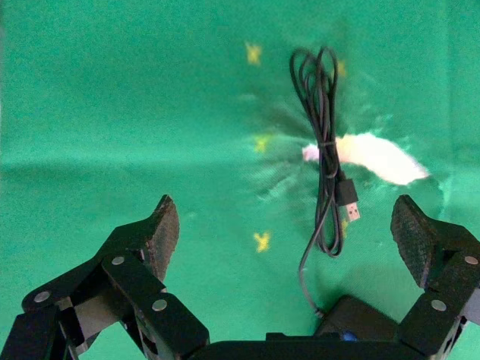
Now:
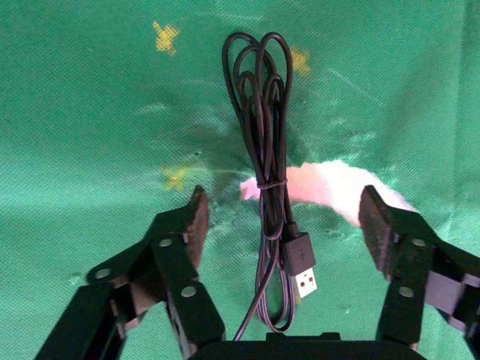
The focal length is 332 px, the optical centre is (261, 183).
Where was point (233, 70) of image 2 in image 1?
[298, 73]
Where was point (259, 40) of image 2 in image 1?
[316, 53]
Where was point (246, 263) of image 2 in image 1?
[308, 205]
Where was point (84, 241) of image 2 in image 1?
[199, 186]
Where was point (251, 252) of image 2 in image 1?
[311, 197]
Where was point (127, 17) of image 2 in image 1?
[232, 40]
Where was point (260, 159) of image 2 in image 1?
[319, 126]
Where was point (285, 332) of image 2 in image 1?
[336, 259]
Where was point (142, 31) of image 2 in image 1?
[238, 47]
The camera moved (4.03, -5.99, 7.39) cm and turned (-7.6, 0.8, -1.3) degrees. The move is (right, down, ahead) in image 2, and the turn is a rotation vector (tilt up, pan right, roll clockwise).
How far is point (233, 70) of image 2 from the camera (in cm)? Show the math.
Match in image 1: (298, 73)
Lens distortion: small
Corrected for the turn = (298, 73) rotated by (7.6, -0.8, 1.3) degrees = (298, 23)
Parallax in x = 298 - 233 = 65 px
Pixels from centre = 298 - 261 = 37 px
Depth = (focal length * move right - pixels from centre * move ahead) / parallax = (332 * 4.03 - 37 * 7.39) / 65 = (1337.96 - 273.43) / 65 = 1064.53 / 65 = 16.4 cm
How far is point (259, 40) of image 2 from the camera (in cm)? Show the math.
Match in image 1: (316, 53)
Lens distortion: small
Corrected for the turn = (316, 53) rotated by (7.6, -0.8, 1.3) degrees = (318, 1)
Parallax in x = 318 - 259 = 59 px
Pixels from centre = 318 - 261 = 57 px
Depth = (focal length * move right - pixels from centre * move ahead) / parallax = (332 * 4.03 - 57 * 7.39) / 59 = (1337.96 - 421.23) / 59 = 916.73 / 59 = 15.5 cm
